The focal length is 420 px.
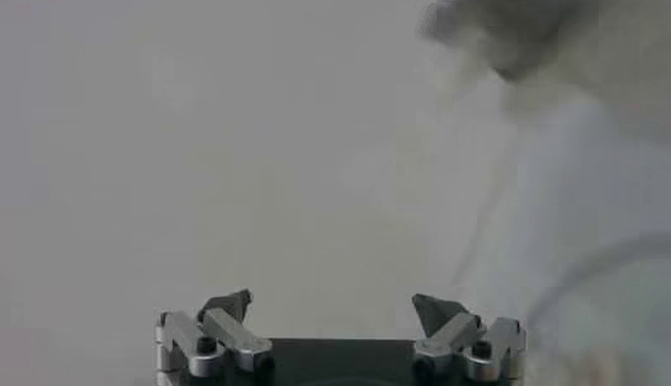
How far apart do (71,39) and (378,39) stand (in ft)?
1.69

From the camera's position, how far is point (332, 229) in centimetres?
68.2

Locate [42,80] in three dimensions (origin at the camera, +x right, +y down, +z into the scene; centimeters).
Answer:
(-50.0, -19.1, 68.5)

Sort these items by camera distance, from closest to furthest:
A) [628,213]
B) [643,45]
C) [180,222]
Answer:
[643,45], [628,213], [180,222]

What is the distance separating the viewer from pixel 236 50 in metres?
0.67

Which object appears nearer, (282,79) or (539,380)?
(539,380)

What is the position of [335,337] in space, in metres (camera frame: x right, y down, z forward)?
(-0.001, 0.240, 0.694)

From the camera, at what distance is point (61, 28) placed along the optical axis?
680 mm

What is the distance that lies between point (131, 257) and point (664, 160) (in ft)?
2.45

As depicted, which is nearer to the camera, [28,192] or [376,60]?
[376,60]

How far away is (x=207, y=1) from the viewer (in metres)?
0.67

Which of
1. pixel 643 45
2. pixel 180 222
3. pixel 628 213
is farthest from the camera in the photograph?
pixel 180 222

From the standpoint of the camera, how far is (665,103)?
0.953ft

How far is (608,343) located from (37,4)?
894 mm

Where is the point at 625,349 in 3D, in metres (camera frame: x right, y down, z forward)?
(0.215, 0.116, 0.315)

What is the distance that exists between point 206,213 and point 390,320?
0.35 meters

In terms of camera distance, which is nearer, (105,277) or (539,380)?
(539,380)

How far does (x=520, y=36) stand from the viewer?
26.5cm

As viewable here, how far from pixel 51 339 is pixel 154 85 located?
0.51 m

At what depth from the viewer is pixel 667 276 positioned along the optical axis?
306 millimetres

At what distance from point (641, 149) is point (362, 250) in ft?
1.31

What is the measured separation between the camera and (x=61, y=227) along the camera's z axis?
0.73 metres

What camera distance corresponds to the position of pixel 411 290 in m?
0.68
